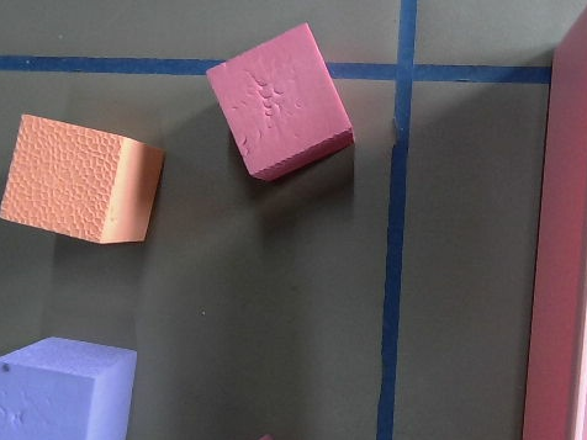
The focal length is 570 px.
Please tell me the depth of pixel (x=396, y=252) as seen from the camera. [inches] About 13.8 in
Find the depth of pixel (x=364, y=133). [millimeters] About 353 mm
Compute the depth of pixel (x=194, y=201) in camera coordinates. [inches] About 14.5 in
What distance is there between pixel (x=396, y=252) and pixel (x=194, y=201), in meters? About 0.132 m
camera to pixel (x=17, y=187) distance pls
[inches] About 12.5 in
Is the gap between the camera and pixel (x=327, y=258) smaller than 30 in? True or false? True
